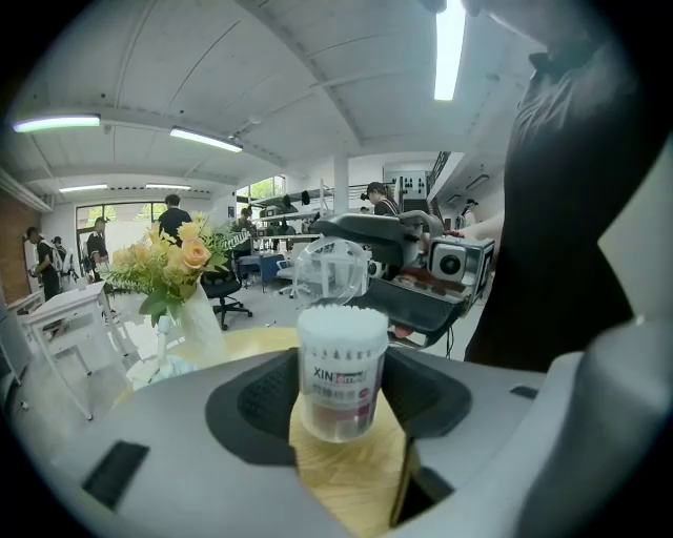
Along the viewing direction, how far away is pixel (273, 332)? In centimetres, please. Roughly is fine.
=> 43
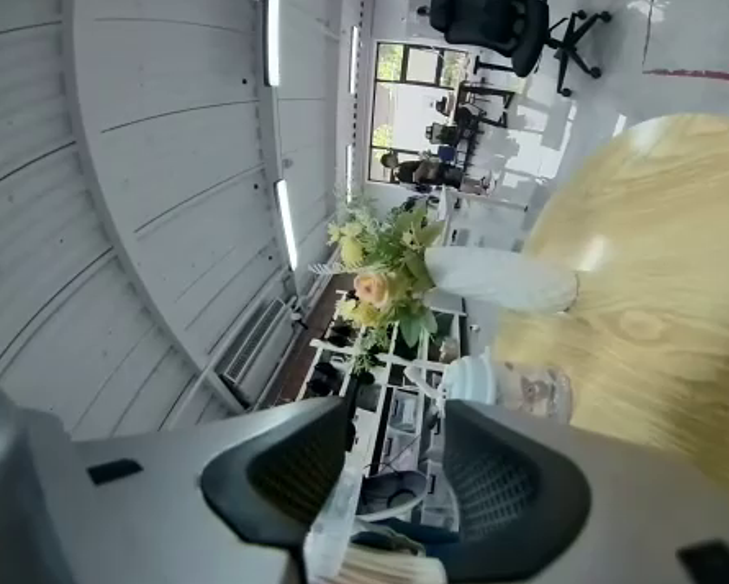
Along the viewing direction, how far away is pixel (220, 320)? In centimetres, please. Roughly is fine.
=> 264
